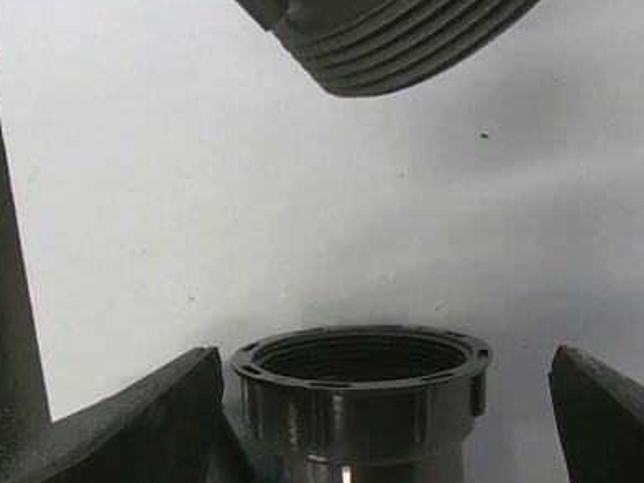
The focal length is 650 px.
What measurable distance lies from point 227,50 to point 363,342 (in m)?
0.110

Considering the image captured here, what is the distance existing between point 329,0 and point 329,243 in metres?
0.127

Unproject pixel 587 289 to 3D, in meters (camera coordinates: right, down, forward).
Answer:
(0.085, 0.015, 0.197)

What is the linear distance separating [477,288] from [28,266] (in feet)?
0.507

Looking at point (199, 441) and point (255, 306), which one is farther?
point (255, 306)

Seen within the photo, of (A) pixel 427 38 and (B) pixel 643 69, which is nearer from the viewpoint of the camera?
(A) pixel 427 38

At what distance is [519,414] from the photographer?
0.198 meters

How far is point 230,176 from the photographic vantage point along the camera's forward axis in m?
0.222

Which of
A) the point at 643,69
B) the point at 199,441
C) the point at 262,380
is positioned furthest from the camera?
the point at 643,69

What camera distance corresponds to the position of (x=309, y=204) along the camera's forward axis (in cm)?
21.6

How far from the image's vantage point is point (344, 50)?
0.098 m

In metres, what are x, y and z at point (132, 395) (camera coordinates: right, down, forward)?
(-0.033, 0.027, 0.114)

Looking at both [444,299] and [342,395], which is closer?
[342,395]

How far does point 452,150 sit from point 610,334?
78mm

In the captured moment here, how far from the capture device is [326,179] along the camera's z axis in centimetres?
21.6

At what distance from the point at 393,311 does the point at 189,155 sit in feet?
0.284

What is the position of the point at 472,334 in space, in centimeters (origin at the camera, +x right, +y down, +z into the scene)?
(4.9, 3.0, 20.3)

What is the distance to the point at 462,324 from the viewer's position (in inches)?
8.04

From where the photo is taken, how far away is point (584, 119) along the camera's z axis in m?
0.201

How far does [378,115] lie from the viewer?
214mm

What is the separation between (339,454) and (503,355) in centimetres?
7.7

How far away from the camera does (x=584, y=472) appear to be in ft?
0.386

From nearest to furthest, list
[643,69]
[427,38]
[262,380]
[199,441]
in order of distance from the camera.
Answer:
1. [427,38]
2. [199,441]
3. [262,380]
4. [643,69]
